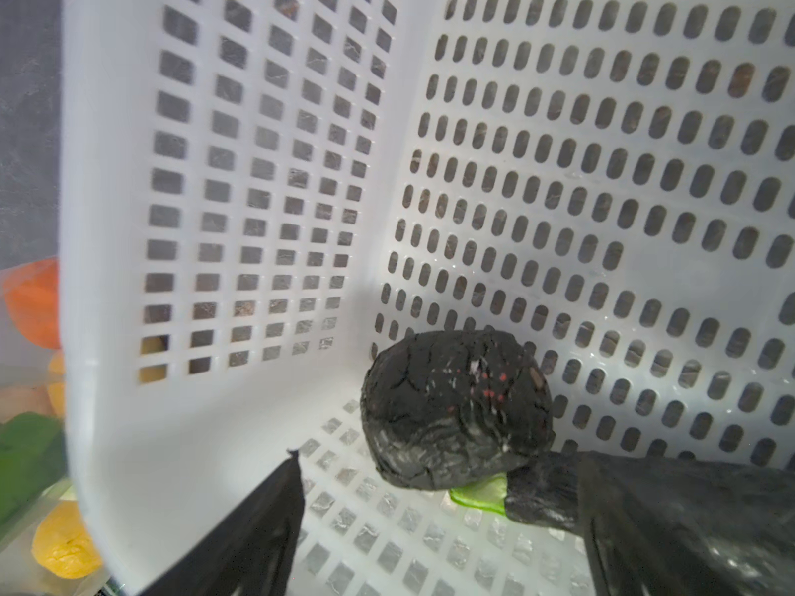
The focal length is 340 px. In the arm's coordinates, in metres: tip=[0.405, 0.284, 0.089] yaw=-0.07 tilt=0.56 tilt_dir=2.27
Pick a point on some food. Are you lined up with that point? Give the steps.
Food: at (432, 392)
Where the gripper would land: (452, 453)
Error right in the picture ≈ -0.007 m
Error up in the picture ≈ 0.017 m
Picture right, in the arm's axes = (cos(yaw), sin(yaw)) = (cos(-0.07), sin(-0.07)) = (0.998, -0.070)
Picture up, in the arm's axes = (-sin(yaw), cos(yaw)) = (0.070, 0.998)
Move = error right * picture right + error up * picture up = -0.007 * (0.998, -0.070) + 0.017 * (0.070, 0.998) = (-0.006, 0.017) m
Target = tip + move = (0.405, 0.284) + (-0.006, 0.017) = (0.399, 0.301) m
Distance to move = sqrt((-0.006)^2 + 0.017^2) = 0.018 m
Lined up (within 0.02 m)? 0.018 < 0.02, so yes
